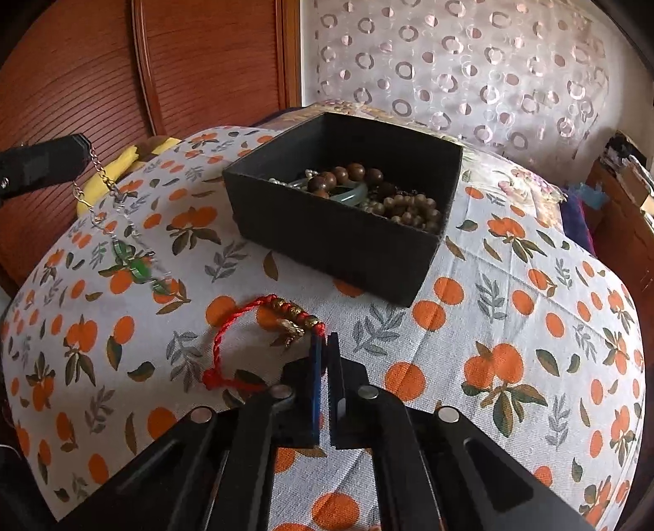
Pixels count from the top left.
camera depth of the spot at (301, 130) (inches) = 7.4
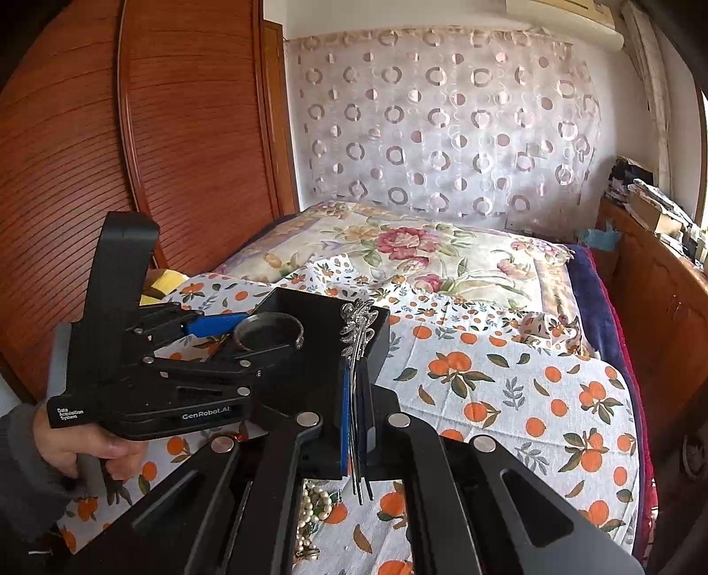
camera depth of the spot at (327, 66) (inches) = 59.9
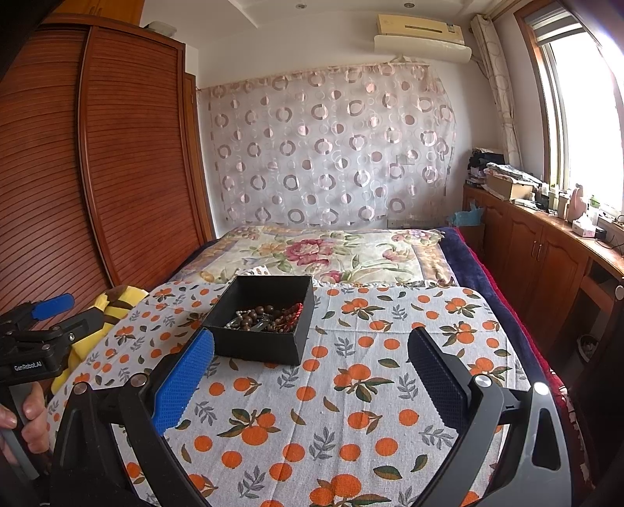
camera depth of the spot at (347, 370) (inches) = 10.4
